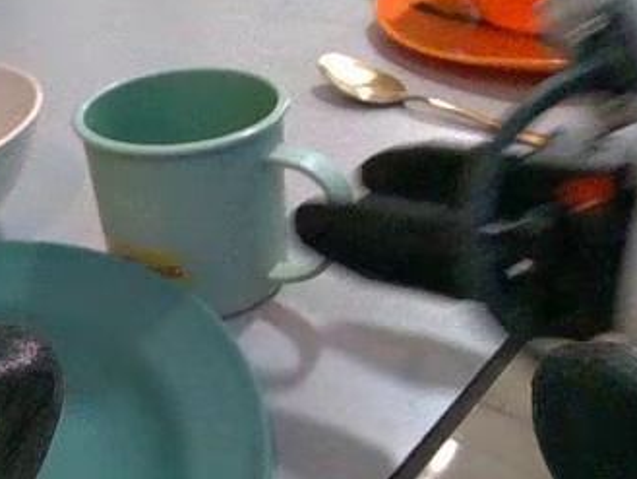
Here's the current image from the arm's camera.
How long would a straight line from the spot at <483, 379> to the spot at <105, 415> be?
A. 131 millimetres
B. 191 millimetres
A
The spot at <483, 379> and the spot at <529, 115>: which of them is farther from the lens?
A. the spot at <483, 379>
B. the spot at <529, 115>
A
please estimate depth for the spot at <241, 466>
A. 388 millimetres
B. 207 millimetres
B
